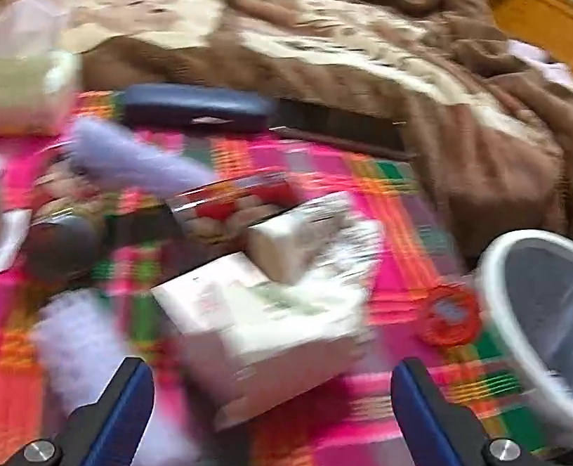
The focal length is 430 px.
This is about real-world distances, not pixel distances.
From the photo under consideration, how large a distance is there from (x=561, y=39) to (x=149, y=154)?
165.6cm

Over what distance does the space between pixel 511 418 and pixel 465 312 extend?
0.265ft

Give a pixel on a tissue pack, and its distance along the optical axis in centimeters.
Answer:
(5, 88), 31.6 centimeters

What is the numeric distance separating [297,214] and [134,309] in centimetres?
11.6

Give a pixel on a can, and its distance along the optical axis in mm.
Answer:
[62,244], 227 mm

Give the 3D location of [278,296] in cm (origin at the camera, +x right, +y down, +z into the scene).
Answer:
(-0.4, 3.2, 21.8)

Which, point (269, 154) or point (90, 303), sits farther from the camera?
point (269, 154)

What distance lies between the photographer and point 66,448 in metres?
0.069

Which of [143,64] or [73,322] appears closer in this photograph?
[73,322]

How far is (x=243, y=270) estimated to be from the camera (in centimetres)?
23.9

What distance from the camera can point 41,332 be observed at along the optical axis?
19.4cm

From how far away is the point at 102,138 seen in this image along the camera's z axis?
252 millimetres

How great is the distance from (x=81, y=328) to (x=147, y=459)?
0.247ft

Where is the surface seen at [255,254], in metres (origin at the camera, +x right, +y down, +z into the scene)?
(-0.019, 0.013, 0.262)

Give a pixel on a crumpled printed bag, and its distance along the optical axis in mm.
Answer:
(315, 235), 283 mm

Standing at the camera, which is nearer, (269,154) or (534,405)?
(534,405)

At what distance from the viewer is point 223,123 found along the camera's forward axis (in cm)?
40.1

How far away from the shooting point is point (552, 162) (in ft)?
2.521

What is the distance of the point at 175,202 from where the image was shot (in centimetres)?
24.9

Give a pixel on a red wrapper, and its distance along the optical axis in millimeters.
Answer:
[449,314], 263 millimeters

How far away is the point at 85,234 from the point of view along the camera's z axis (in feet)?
0.753

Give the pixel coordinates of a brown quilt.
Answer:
[315,39]

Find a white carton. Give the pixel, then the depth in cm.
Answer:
(258, 328), 18.3 cm
